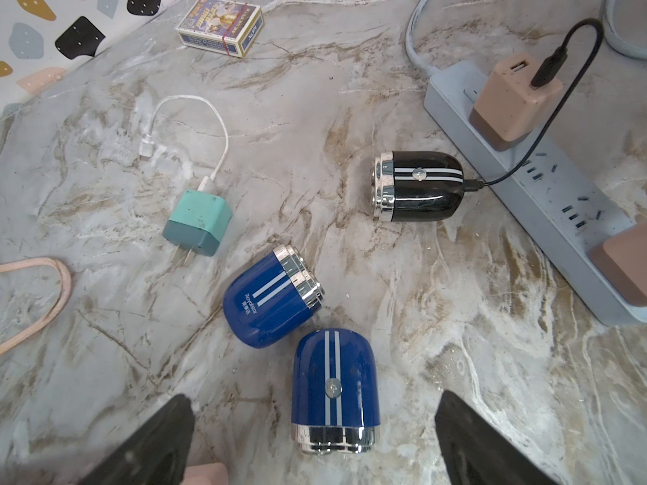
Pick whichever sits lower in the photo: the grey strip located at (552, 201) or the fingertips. the fingertips
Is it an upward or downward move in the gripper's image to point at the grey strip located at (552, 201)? up
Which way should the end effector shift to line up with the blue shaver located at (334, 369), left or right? right
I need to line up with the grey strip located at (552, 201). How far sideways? 6.8 inches to the right
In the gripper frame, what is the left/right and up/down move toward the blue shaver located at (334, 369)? 0.5 inches to the right, then 2.0 inches down
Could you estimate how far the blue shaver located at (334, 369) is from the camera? 6.8 inches
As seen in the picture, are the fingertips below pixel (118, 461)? no
